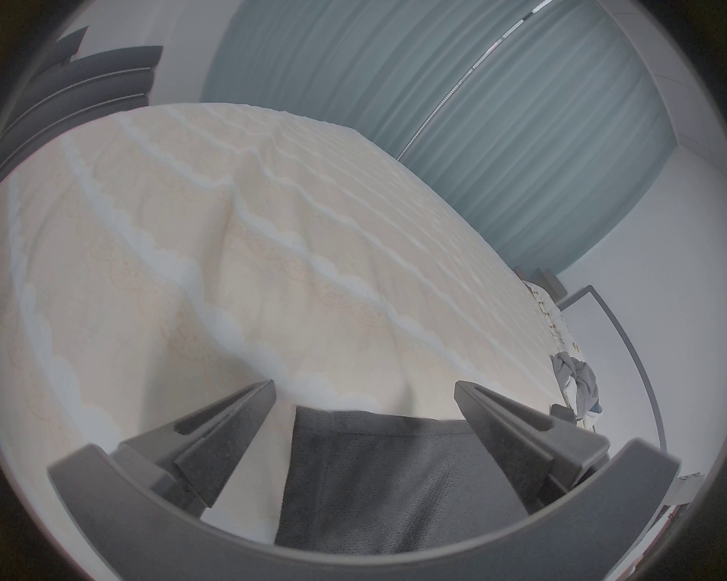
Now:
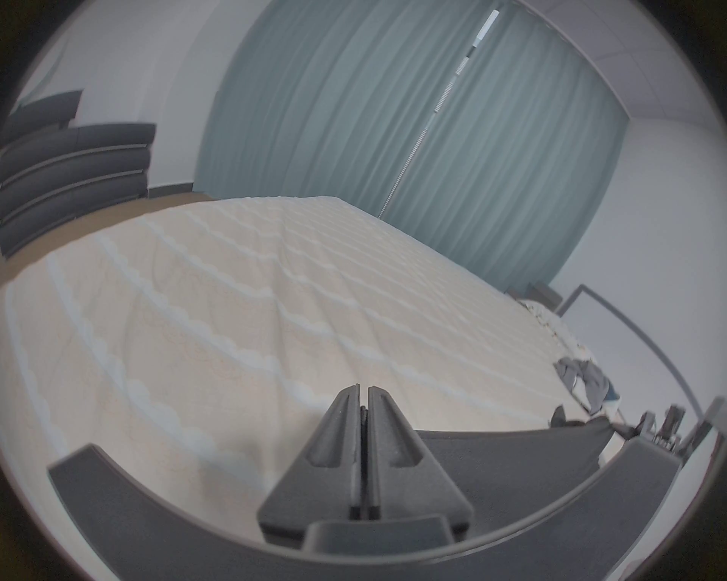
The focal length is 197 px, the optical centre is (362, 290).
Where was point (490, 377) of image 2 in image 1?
[500, 354]
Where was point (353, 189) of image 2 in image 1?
[371, 127]
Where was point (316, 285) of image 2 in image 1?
[303, 191]
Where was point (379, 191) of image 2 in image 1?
[402, 133]
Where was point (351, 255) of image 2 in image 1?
[359, 177]
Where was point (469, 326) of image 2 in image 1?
[482, 290]
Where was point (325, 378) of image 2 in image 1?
[275, 311]
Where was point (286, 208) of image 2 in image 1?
[290, 121]
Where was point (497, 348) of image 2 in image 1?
[507, 323]
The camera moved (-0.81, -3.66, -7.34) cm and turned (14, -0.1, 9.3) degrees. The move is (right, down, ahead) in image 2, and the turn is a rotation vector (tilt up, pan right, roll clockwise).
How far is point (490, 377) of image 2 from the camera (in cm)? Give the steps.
Match in image 1: (500, 354)
Lens distortion: too large to triangulate
Estimated depth: about 28.3 cm
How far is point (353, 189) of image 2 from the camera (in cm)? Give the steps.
Match in image 1: (371, 127)
Lens distortion: too large to triangulate
Estimated depth: about 127.5 cm
